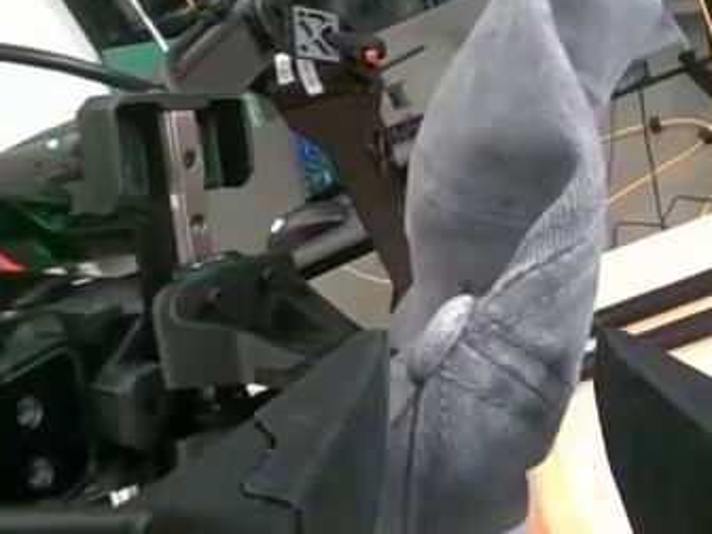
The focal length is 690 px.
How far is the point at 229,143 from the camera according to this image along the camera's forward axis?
0.24 m

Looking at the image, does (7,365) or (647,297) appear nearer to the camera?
(7,365)

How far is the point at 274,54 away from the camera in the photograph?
0.44 metres

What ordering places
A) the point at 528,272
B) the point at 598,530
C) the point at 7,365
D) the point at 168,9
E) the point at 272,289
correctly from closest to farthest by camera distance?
the point at 528,272 < the point at 7,365 < the point at 272,289 < the point at 598,530 < the point at 168,9

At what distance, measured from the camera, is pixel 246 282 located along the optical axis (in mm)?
228

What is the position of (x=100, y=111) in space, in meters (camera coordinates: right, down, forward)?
(-0.075, -0.046, 0.210)

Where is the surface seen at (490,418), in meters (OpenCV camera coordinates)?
(0.022, 0.025, 0.110)

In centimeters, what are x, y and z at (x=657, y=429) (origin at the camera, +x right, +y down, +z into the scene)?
(3.6, 1.9, 7.8)

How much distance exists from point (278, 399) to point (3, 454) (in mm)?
141

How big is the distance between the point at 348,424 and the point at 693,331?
697 mm

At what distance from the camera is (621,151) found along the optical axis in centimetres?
265.2

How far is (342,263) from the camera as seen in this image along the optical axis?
1.05m

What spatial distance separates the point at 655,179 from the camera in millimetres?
2425

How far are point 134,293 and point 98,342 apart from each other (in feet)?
0.07

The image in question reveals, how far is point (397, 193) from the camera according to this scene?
56.0 cm

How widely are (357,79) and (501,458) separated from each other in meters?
0.42

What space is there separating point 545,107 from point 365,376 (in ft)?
0.19

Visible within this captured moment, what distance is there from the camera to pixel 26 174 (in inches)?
10.87

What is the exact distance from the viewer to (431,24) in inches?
56.28

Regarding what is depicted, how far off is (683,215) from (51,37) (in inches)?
119.75

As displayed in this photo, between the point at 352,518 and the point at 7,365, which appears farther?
the point at 7,365

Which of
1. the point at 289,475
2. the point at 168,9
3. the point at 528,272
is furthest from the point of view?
the point at 168,9
